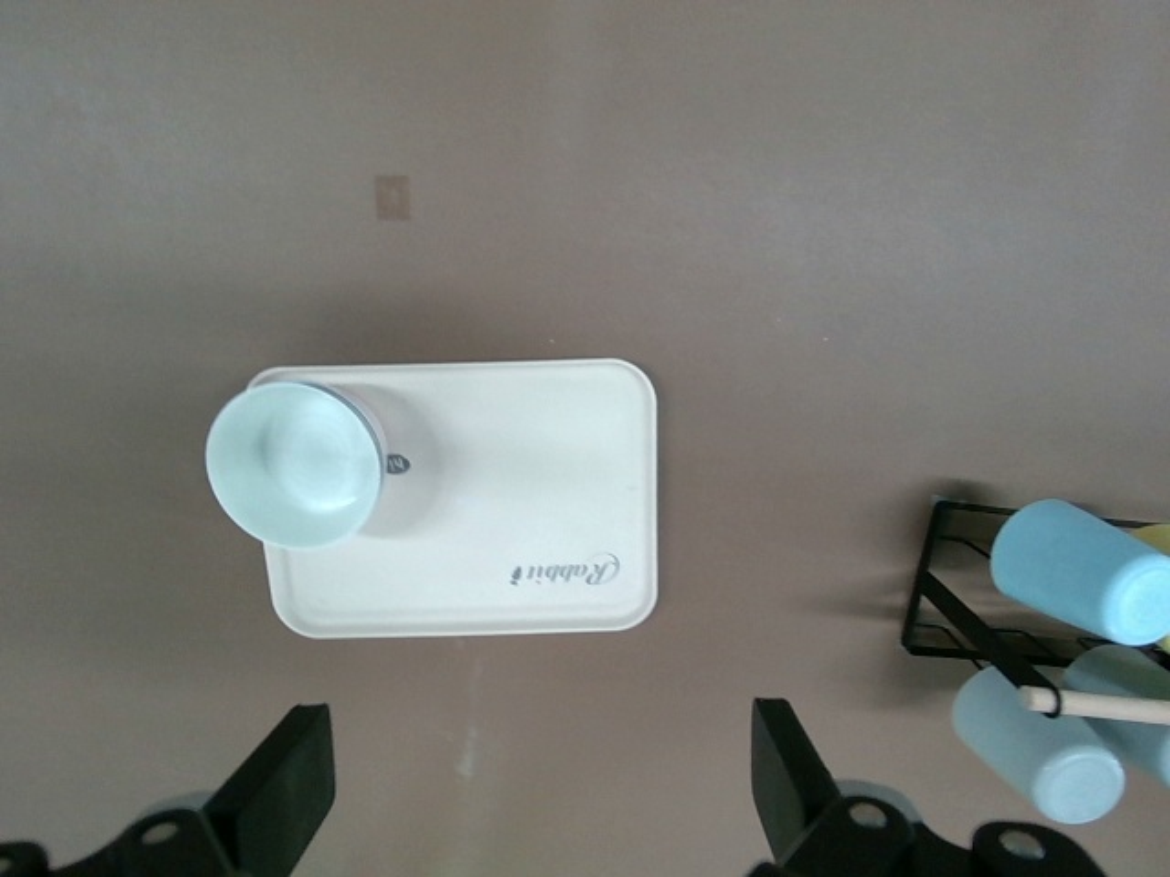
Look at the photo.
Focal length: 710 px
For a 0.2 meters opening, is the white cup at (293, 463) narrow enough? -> yes
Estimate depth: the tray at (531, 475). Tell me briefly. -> The tray at (531, 475) sits 0.544 meters from the camera.
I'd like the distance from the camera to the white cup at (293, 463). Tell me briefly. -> The white cup at (293, 463) sits 0.522 meters from the camera.
